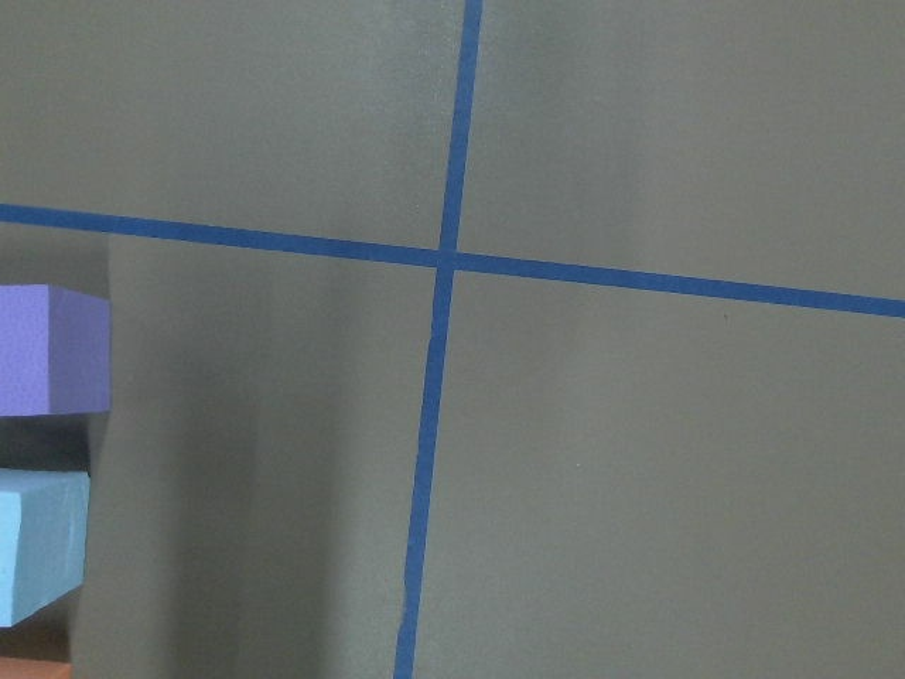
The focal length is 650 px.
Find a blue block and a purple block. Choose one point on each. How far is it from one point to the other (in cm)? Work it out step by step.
Blue block: at (40, 545), depth ≈ 31.3 cm
Purple block: at (50, 347), depth ≈ 30.4 cm
Difference in the image plane ≈ 9.6 cm
Depth difference = 31.3 - 30.4 = 0.9 cm
Total distance = √(difference in the image plane² + depth difference²) = √(9.6² + 0.9²) = 9.6 cm
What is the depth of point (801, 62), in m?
0.393
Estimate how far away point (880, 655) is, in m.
0.376
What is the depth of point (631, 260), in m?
0.381
